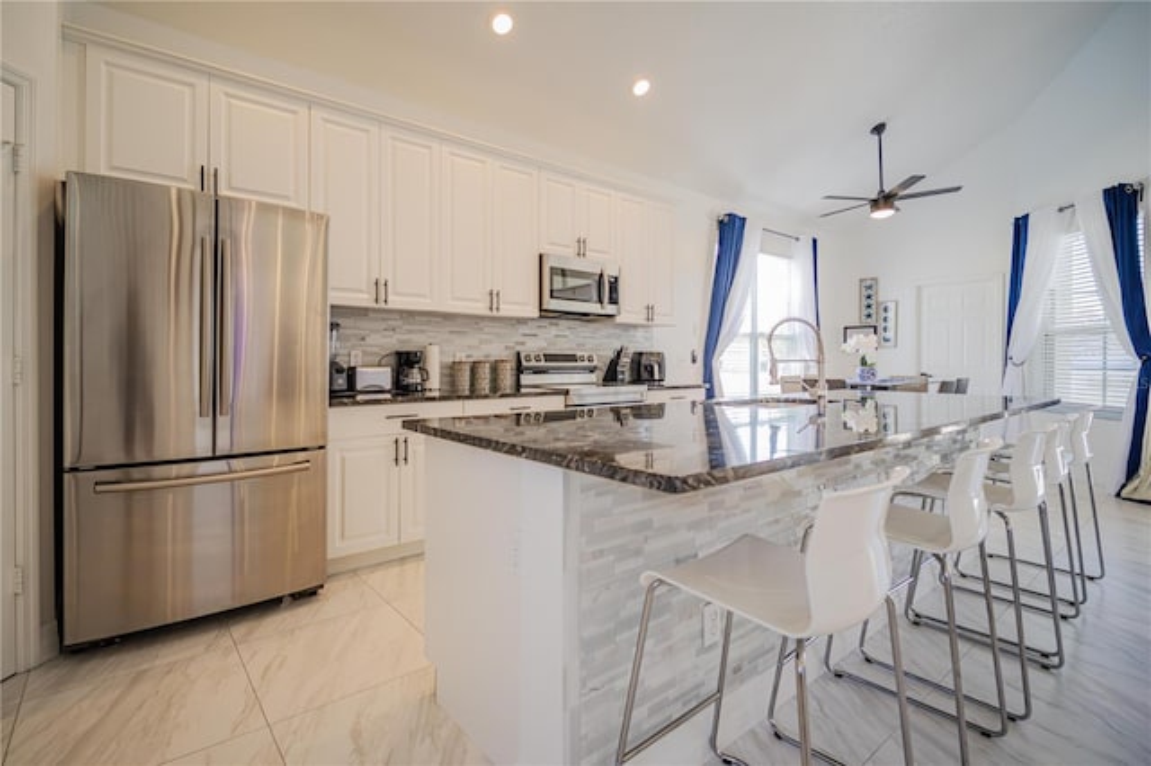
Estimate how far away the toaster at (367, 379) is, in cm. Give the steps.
Edge pixels: (347, 379), (392, 379)
Actual span ≈ 26.3 cm
Span in the image = 392 − 347 = 45 px
Focal length ≈ 520 px
Depth = focal length × actual span ÷ span in the image = 520 × 26.3 ÷ 45 = 303.9 cm
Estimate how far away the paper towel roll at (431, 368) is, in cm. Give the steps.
Edge pixels: (432, 343), (433, 394)
Actual span ≈ 32.2 cm
Span in the image = √((433 − 432)² + (394 − 343)²) = 51 px
Depth = focal length × actual span ÷ span in the image = 520 × 32.2 ÷ 51 = 328.3 cm
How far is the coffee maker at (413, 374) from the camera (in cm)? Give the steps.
Edge pixels: (411, 350), (411, 393)
Actual span ≈ 27.6 cm
Span in the image = 393 − 350 = 43 px
Depth = focal length × actual span ÷ span in the image = 520 × 27.6 ÷ 43 = 333.8 cm
